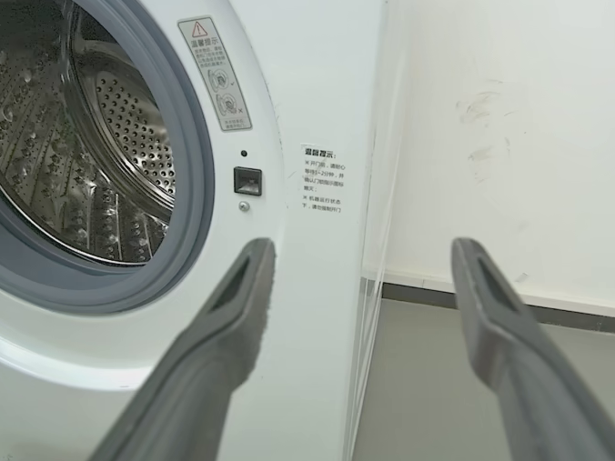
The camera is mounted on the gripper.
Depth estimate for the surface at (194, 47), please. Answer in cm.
33 centimeters.

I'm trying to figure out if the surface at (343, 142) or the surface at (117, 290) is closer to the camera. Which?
The surface at (343, 142).

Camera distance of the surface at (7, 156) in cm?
69 centimeters.

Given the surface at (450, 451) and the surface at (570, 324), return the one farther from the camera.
The surface at (570, 324).

